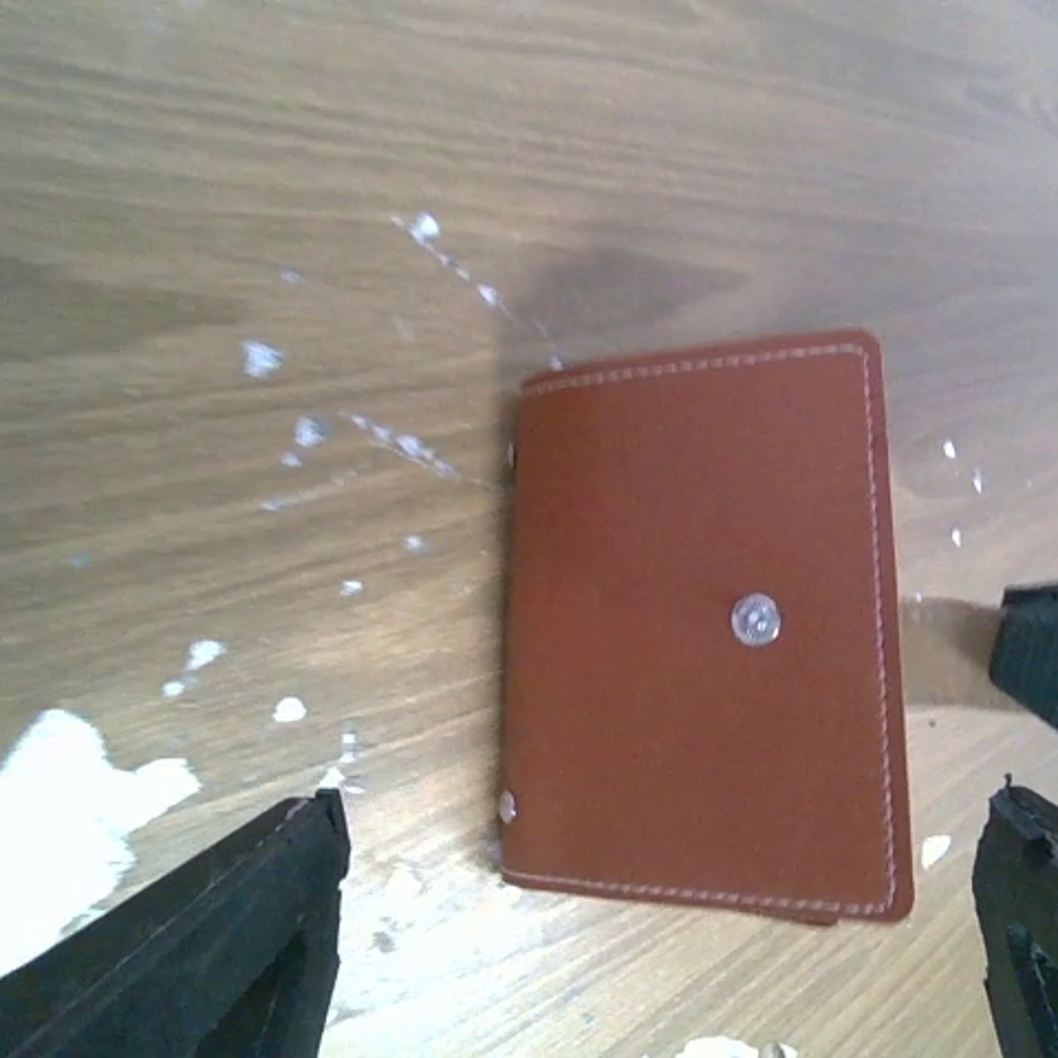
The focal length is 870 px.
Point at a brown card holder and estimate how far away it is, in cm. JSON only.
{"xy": [706, 732], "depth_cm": 16.1}
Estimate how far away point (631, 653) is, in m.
0.17
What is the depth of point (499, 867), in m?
0.18
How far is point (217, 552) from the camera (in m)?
0.15
